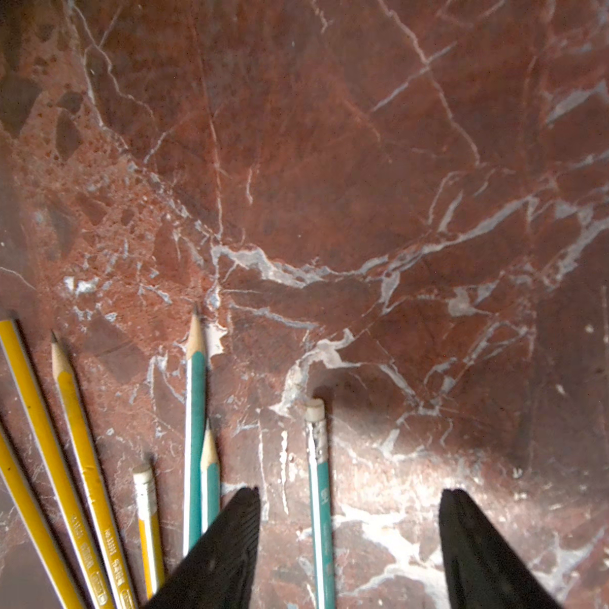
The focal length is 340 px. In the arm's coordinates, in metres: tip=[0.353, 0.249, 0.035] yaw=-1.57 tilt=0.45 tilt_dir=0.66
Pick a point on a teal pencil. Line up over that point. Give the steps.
Teal pencil: at (321, 500)
Where the gripper would land: (373, 451)
Gap right in the image ≈ -0.019 m
Gap up in the image ≈ -0.019 m
Image right, in the arm's axes = (cos(yaw), sin(yaw)) = (cos(-1.57), sin(-1.57)) = (0.001, -1.000)
Image up, in the arm's axes = (-sin(yaw), cos(yaw)) = (1.000, 0.001)
Move = gap right · image right + gap up · image up = -0.019 · (0.001, -1.000) + (-0.019) · (1.000, 0.001) = (-0.019, 0.019) m
New position = tip + move = (0.353, 0.249) + (-0.019, 0.019) = (0.334, 0.268) m
Distance to move = √((-0.019)² + 0.019²) = 0.027 m
Lined up before the move (within 0.02 m)? 0.027 ≥ 0.02, so no
